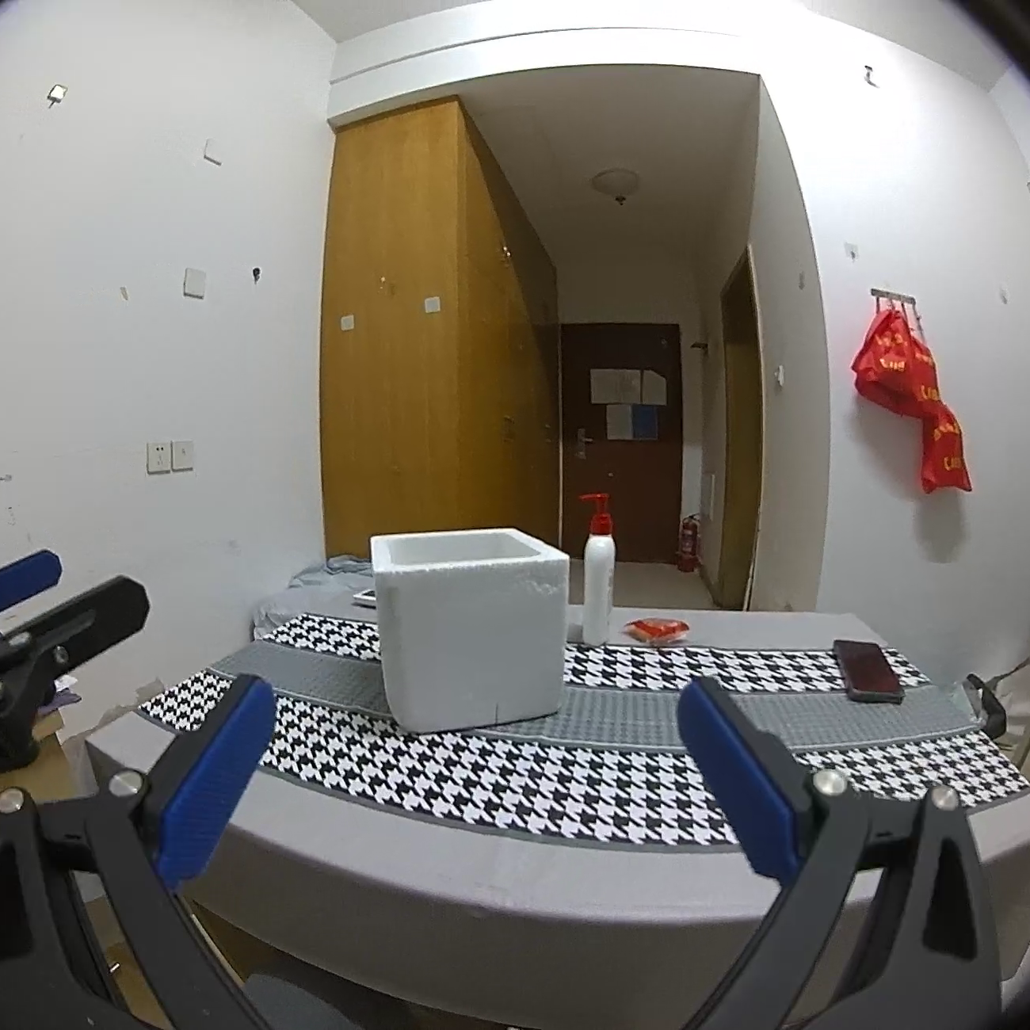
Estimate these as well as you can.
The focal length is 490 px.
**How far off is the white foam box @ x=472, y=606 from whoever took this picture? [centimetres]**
42 cm

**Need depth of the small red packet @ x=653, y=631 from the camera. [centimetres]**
62 cm

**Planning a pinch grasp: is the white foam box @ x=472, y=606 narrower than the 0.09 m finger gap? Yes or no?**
no

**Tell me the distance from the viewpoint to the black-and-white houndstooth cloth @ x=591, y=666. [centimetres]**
57 cm

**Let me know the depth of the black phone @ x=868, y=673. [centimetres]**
43 cm

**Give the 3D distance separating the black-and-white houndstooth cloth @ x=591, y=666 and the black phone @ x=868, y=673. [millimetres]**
366 mm

